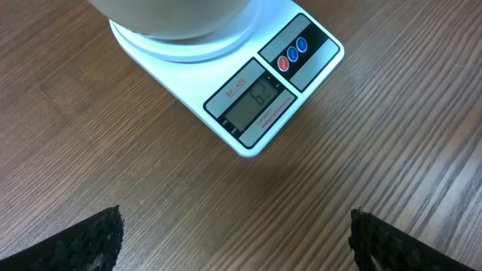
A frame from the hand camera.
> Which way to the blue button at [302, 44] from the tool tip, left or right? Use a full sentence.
Relative to my fingers, the blue button at [302, 44] is on my right.
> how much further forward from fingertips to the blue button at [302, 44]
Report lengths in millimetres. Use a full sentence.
Along where the gripper points, the separation between its tips and the blue button at [302, 44] is 178 mm.
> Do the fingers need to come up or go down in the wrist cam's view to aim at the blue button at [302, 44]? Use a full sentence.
For the fingers to point right at the blue button at [302, 44], the wrist-cam view says move up.
